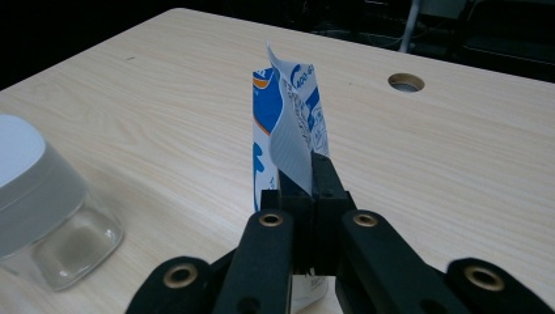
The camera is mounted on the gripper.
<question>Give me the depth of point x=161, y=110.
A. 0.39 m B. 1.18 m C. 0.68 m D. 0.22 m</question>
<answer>A</answer>
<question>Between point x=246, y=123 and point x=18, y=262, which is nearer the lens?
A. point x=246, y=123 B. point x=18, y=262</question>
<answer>B</answer>
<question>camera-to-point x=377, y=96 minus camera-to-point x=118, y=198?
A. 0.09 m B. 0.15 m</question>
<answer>A</answer>
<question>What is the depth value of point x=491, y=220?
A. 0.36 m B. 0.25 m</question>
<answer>B</answer>
